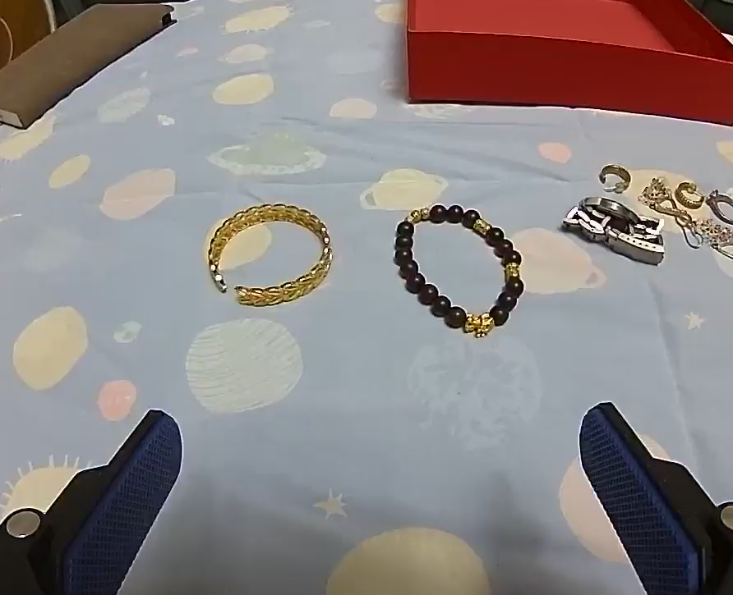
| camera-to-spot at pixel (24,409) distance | 189 millimetres |
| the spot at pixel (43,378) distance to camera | 198 millimetres |
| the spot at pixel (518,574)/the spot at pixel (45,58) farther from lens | The spot at pixel (45,58) |
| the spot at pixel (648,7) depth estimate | 379 millimetres |
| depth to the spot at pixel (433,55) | 273 millimetres |
